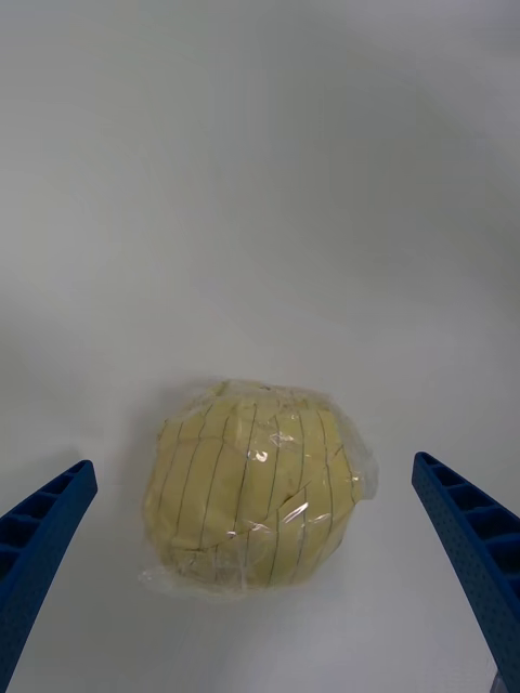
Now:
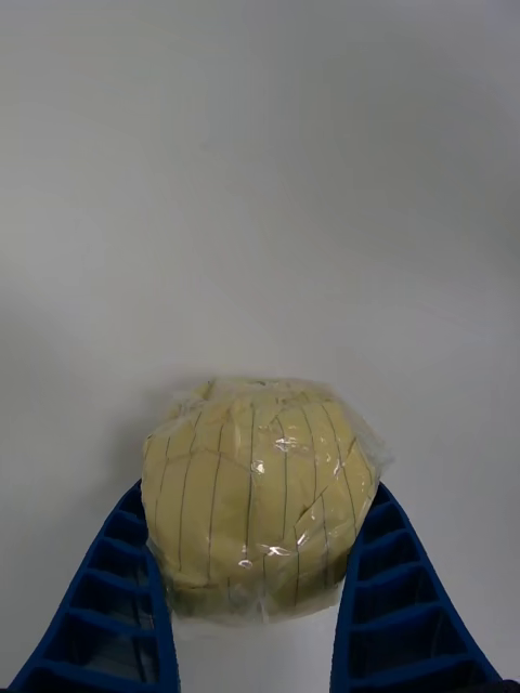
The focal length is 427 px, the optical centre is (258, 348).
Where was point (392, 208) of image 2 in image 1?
[380, 230]
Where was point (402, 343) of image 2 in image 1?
[386, 353]
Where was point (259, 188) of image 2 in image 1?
[260, 210]
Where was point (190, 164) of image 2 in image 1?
[199, 186]
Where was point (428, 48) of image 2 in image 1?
[417, 84]
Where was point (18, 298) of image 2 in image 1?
[44, 304]
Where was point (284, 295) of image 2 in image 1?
[281, 307]
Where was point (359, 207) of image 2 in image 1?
[350, 229]
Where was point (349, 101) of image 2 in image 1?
[344, 131]
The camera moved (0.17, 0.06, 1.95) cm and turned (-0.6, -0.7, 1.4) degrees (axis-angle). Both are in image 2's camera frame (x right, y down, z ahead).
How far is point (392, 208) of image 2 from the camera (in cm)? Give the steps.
Match in image 1: (380, 230)
Lens distortion: small
With the camera's turn undone = (380, 230) rotated by (0.6, 0.7, -1.4) degrees = (383, 222)
Disparity in y = 222 - 208 = 14 px
Pixels from centre = 222 - 348 = -126 px
Depth = (focal length * move down - pixels from centre * move ahead) / disparity = (427 * 0.06 - (-126) * 1.95) / 14 = (25.62 - (-245.7)) / 14 = 271.32 / 14 = 19.4 cm
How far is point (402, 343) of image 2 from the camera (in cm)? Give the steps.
Match in image 1: (386, 353)
Lens distortion: small
With the camera's turn undone = (386, 353) rotated by (0.6, 0.7, -1.4) degrees = (392, 345)
Disparity in x = 392 - 402 = -10 px
Pixels from centre = 392 - 258 = 134 px
Depth = (focal length * move right - pixels from centre * move ahead) / disparity = (427 * 0.17 - 134 * 1.95) / (-10) = (72.59 - 261.3) / (-10) = -188.71 / (-10) = 18.9 cm
